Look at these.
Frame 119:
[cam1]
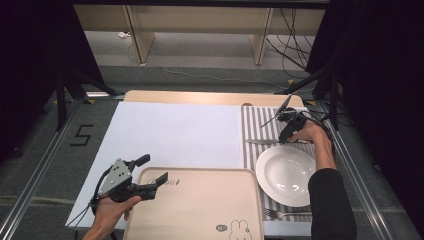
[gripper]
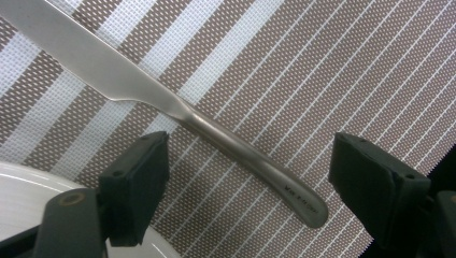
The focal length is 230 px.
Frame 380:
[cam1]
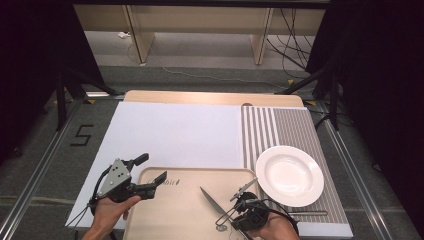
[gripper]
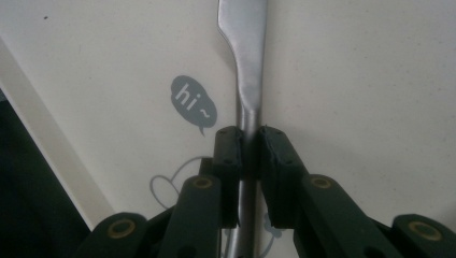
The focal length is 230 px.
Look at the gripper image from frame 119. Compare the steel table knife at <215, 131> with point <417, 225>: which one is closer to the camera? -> The closer one is point <417, 225>.
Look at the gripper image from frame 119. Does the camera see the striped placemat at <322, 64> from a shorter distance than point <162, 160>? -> No
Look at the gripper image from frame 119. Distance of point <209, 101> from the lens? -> Roughly 12.4 centimeters from the viewpoint.
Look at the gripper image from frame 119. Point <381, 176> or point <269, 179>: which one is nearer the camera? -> Point <381, 176> is nearer the lens.
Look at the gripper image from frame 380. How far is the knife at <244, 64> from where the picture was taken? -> Depth: 8.9 centimeters.
